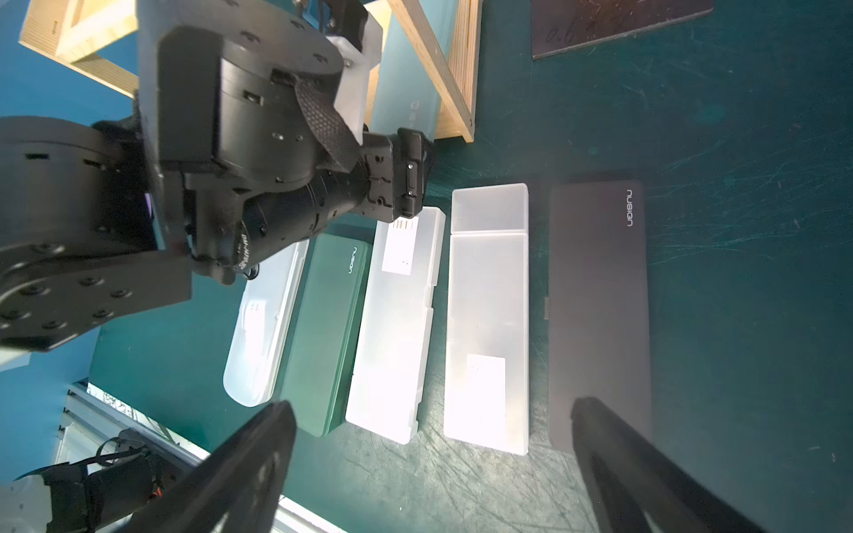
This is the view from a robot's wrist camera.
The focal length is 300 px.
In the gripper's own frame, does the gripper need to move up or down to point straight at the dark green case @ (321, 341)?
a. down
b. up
a.

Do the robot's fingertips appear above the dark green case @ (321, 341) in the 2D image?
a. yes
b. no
b.

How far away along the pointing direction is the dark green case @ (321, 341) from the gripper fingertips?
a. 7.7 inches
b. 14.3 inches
a.

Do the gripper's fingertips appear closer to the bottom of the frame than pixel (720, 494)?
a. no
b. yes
a.

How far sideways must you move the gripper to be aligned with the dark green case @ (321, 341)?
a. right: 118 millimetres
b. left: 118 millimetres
b.

